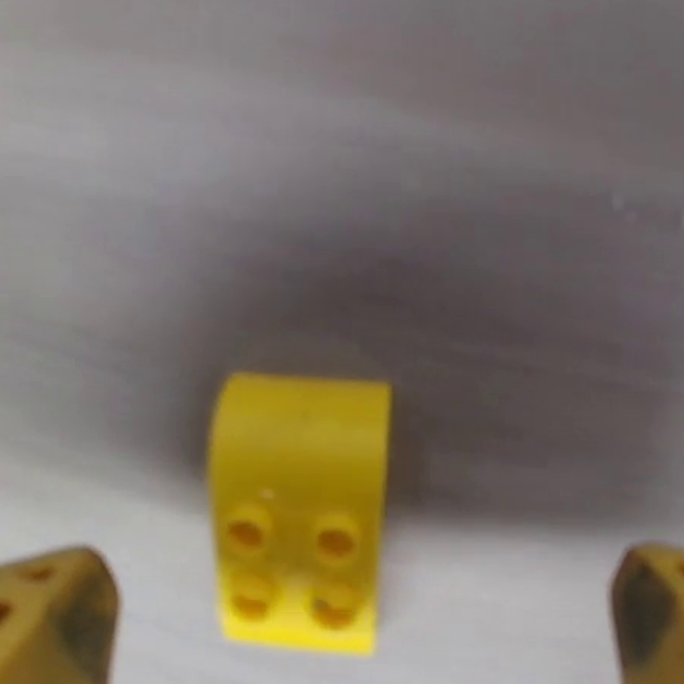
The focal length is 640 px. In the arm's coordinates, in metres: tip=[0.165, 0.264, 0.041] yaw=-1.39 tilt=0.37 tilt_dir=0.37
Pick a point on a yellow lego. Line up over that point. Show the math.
Yellow lego: pixel (297, 446)
Where the gripper would land: (390, 539)
Error right in the picture ≈ -0.016 m
Error up in the picture ≈ 0.018 m
Picture right, in the arm's axes = (cos(yaw), sin(yaw)) = (cos(-1.39), sin(-1.39)) = (0.180, -0.984)
Picture up, in the arm's axes = (-sin(yaw), cos(yaw)) = (0.984, 0.180)
Move = error right · picture right + error up · picture up = -0.016 · (0.180, -0.984) + 0.018 · (0.984, 0.180) = (0.015, 0.019) m
New position = tip + move = (0.165, 0.264) + (0.015, 0.019) = (0.180, 0.283) m
Length of the move = √(0.015² + 0.019²) = 0.024 m
Lined up before the move (within 0.02 m)? 0.024 ≥ 0.02, so no
